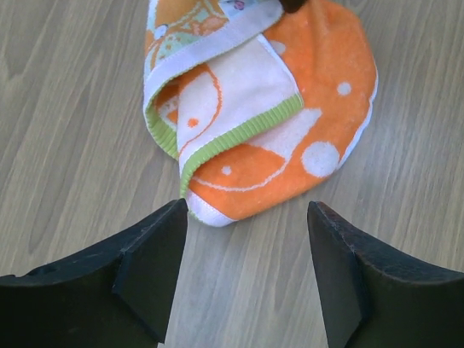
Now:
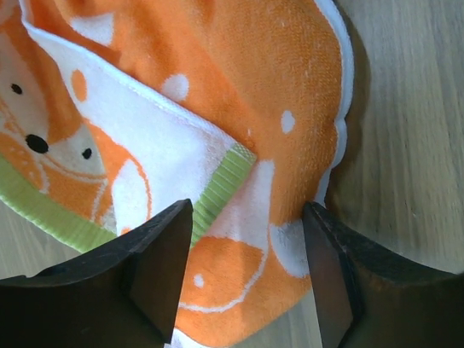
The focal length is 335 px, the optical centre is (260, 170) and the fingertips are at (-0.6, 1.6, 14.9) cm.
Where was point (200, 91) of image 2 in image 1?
[292, 55]
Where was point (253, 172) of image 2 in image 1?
[296, 114]
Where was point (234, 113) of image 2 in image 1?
[303, 76]
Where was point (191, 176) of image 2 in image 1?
[259, 100]
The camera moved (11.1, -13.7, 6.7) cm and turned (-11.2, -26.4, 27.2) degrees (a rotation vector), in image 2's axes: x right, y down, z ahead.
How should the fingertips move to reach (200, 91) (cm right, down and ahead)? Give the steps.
In image 1: (292, 55)
Lens distortion: small
Without the rotation = (292, 55) rotated by (11.2, 26.4, -27.2) degrees = (380, -88)
Parallax in x = 380 - 200 = 180 px
Pixels from centre = 380 - 260 = 120 px
Depth = (focal length · move right - pixels from centre · move ahead) / parallax = (335 · 11.1 - 120 · 6.7) / 180 = (3718.5 - 804) / 180 = 2914.5 / 180 = 16.2 cm
Right of the camera = (x - centre x) · depth / focal length = (200 - 260) · 16.2 / 335 = -2.9 cm
Down from the camera = (y - centre y) · depth / focal length = (91 - 170) · 16.2 / 335 = -3.8 cm
Offset = (right, down, depth) - fingertips = (-2.9, -3.8, 16.2) - (-0.6, 1.6, 14.9) = (-2.3, -5.4, 1.3) cm
Between the fingers? no
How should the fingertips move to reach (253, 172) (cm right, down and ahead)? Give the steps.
In image 1: (296, 114)
Lens distortion: small
Without the rotation = (296, 114) rotated by (11.2, 26.4, -27.2) degrees = (418, -24)
Parallax in y = -24 - 172 = -196 px
Pixels from centre = -24 - 170 = -194 px
Depth = (focal length · move down - pixels from centre · move ahead) / parallax = (335 · (-13.7) - (-194) · 6.7) / (-196) = (-4589.5 - (-1299.8)) / (-196) = -3289.7 / (-196) = 16.8 cm
Right of the camera = (x - centre x) · depth / focal length = (253 - 260) · 16.8 / 335 = -0.4 cm
Down from the camera = (y - centre y) · depth / focal length = (172 - 170) · 16.8 / 335 = 0.1 cm
Offset = (right, down, depth) - fingertips = (-0.4, 0.1, 16.8) - (-0.6, 1.6, 14.9) = (0.2, -1.5, 1.9) cm
Between the fingers? no
